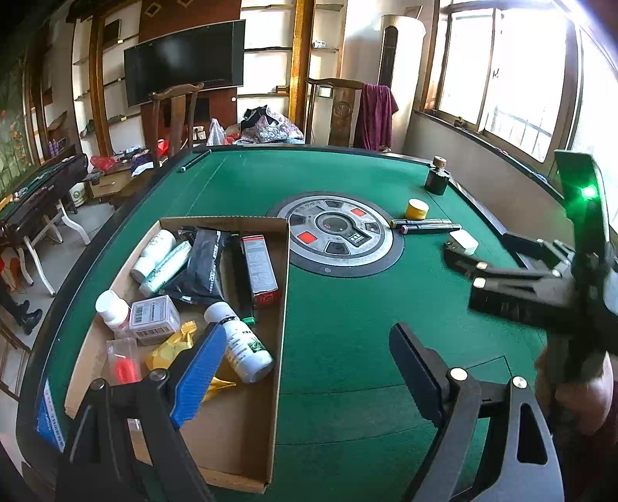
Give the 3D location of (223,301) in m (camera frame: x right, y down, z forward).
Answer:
(-0.089, 0.043, 0.237)

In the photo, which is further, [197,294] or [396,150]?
[396,150]

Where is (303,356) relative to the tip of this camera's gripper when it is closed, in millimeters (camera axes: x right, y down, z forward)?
(-5, 59, 89)

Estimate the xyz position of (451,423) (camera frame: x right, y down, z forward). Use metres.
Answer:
(0.041, 0.046, 0.046)

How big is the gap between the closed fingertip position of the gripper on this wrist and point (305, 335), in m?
0.114

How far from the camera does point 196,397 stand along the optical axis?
7.1cm

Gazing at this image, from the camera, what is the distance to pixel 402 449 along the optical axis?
150mm

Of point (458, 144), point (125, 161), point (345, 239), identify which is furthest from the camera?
point (125, 161)

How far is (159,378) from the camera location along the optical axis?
66 millimetres

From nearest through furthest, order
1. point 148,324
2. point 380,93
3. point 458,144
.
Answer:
1. point 148,324
2. point 380,93
3. point 458,144

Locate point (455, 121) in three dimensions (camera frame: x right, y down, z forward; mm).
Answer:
(1087, -1028, 1289)

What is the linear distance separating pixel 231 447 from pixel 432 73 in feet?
7.811

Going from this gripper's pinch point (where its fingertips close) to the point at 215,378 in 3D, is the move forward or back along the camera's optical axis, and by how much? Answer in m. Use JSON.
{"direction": "forward", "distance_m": 0.032}

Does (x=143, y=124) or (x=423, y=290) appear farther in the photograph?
(x=143, y=124)

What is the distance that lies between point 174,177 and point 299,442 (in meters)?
0.594

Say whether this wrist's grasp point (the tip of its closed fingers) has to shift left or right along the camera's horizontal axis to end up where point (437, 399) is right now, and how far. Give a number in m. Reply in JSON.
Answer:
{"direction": "right", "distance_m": 0.043}

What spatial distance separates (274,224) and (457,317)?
0.274 m

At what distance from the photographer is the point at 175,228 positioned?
0.308m

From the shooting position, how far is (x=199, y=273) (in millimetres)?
235

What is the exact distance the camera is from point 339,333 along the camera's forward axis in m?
0.241

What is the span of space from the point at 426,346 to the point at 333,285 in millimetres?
134

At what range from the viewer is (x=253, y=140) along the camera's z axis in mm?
1712

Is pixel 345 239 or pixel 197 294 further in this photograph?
pixel 345 239

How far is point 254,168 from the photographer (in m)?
0.537

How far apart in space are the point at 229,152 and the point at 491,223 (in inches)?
29.26

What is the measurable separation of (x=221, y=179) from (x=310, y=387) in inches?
18.12

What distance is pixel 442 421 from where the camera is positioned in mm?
53
